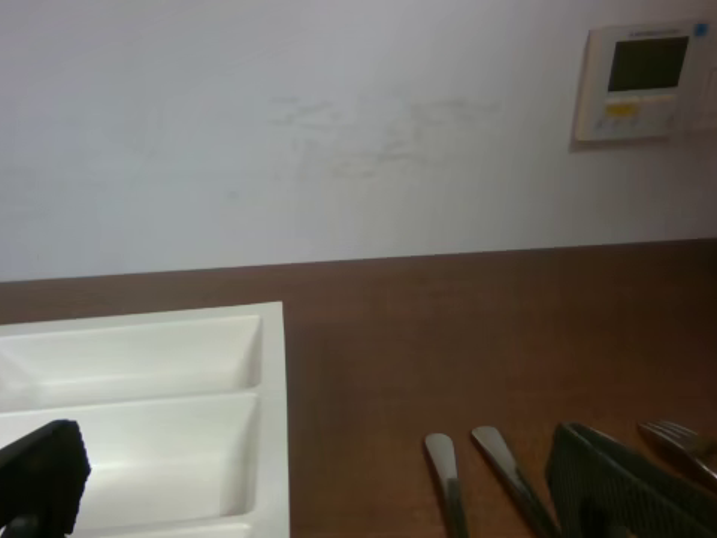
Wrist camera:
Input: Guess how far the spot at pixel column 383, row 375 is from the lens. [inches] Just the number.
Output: 16.7
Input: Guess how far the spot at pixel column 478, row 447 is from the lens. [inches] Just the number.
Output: 13.8
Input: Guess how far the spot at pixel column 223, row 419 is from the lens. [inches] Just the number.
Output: 12.7
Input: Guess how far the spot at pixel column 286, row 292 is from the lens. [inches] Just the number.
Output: 22.2
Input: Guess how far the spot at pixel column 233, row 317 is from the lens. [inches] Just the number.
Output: 16.1
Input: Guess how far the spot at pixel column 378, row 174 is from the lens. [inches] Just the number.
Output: 23.8
